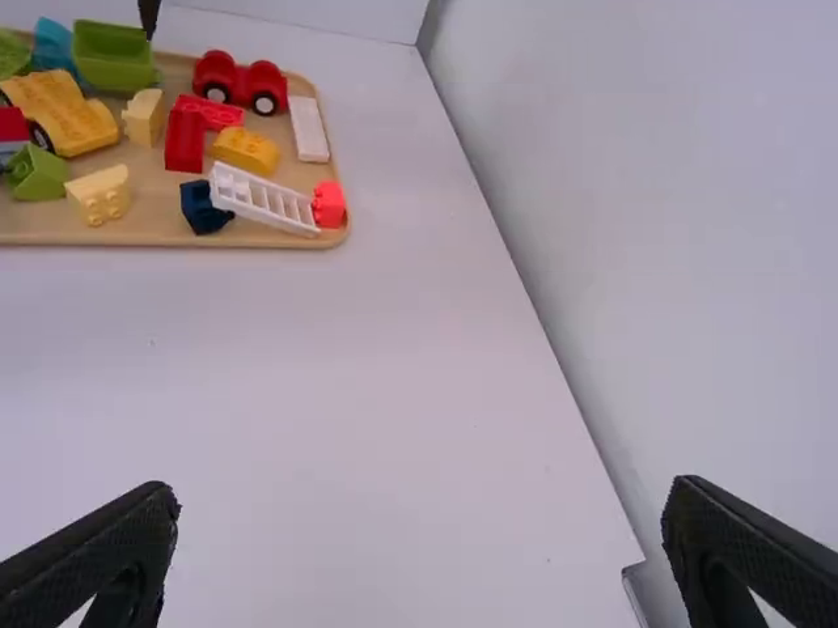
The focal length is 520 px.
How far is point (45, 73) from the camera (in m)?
0.45
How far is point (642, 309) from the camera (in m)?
0.43
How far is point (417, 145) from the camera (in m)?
0.62
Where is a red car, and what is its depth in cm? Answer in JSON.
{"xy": [257, 85], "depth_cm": 53.5}
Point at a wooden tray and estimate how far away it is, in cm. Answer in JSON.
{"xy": [152, 223], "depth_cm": 43.0}
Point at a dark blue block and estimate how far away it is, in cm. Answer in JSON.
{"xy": [204, 219], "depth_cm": 42.5}
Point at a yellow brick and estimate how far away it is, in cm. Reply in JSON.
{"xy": [237, 147], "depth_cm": 48.6}
